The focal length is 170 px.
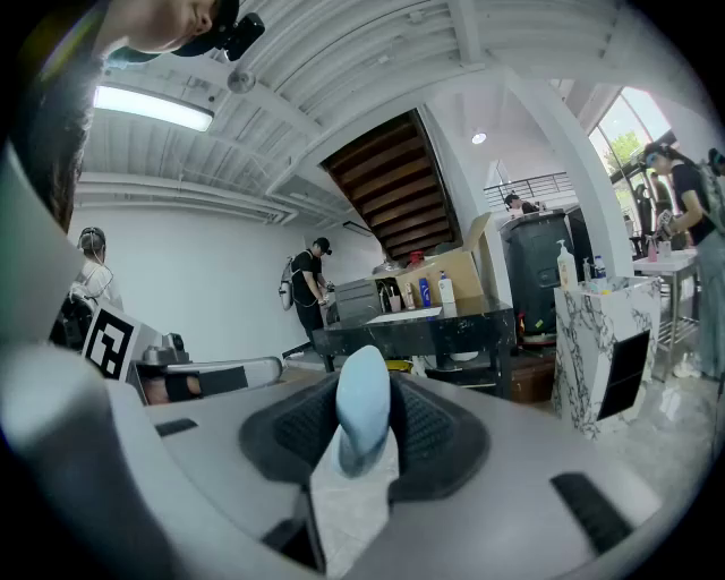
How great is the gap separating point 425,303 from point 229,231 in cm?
284.3

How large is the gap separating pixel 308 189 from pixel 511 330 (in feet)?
10.161

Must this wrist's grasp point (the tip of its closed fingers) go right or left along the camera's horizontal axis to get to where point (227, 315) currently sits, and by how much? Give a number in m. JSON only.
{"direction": "left", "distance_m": 1.854}

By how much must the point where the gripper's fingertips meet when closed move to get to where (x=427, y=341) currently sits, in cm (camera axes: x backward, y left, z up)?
(-56.7, -26.9, -16.5)

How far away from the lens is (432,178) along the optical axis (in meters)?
2.043

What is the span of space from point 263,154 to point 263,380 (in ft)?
8.480

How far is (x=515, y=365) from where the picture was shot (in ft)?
3.074

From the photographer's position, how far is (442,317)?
65.6 cm

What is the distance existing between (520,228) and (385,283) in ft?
4.017

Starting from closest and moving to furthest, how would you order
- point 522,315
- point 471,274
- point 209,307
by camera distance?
point 471,274 < point 522,315 < point 209,307

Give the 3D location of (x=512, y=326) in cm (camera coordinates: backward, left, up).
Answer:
(-50.5, -54.1, -13.7)

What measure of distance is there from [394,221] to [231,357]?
129.02 inches

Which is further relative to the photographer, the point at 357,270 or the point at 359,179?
the point at 357,270

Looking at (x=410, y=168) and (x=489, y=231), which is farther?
(x=410, y=168)

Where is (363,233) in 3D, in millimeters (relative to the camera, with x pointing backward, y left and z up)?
(-4711, 44, 1568)

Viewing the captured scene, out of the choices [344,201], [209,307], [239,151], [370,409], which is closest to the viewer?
[370,409]

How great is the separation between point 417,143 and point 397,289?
181.9cm

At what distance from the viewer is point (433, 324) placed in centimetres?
65.5

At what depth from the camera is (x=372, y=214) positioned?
2.751 meters

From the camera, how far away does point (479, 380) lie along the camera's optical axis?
900mm

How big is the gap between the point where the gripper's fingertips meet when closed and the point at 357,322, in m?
0.977

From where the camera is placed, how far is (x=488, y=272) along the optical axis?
1264mm

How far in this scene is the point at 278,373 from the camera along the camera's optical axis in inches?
5.71

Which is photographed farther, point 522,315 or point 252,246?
point 252,246

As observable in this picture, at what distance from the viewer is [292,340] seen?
2.671 meters

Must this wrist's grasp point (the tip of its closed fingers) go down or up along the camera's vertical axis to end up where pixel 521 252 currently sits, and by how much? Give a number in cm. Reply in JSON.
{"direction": "up", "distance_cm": 34.5}

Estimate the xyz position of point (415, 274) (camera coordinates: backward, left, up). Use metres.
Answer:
(-1.147, -0.347, 0.100)
